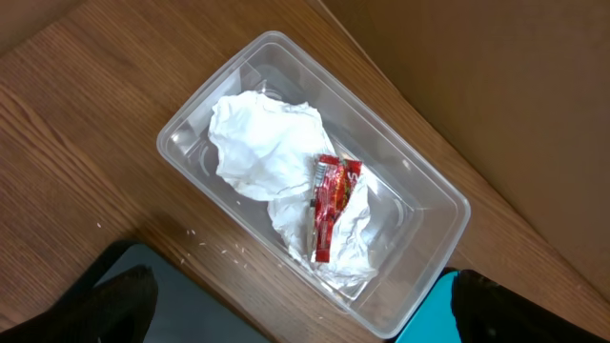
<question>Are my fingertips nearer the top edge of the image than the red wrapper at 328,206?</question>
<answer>No.</answer>
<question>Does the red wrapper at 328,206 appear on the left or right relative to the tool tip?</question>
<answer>From what I can see, right.</answer>
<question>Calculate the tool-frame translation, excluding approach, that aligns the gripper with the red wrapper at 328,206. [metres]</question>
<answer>Go 0.028 m to the right and 0.137 m down.</answer>
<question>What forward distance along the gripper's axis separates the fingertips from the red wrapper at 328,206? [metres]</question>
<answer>0.260 m from the fingertips.</answer>
